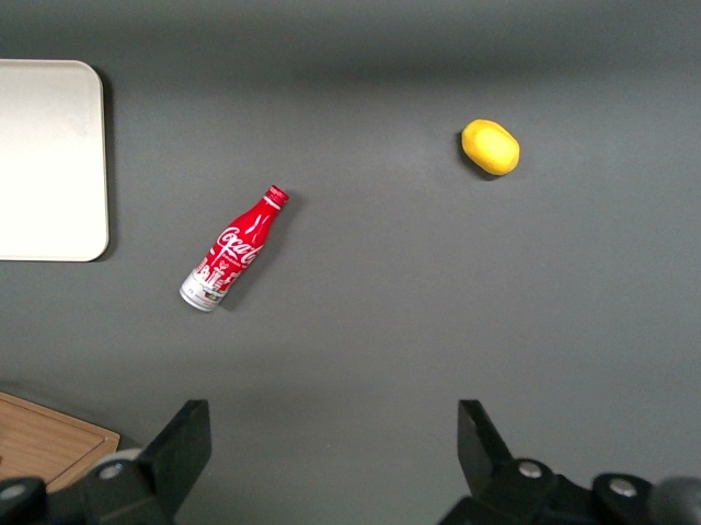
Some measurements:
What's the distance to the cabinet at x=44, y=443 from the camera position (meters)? 0.54 m
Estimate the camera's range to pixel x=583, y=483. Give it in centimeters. 62 cm
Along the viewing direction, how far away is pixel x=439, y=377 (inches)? 24 in
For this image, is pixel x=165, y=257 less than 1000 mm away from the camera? yes
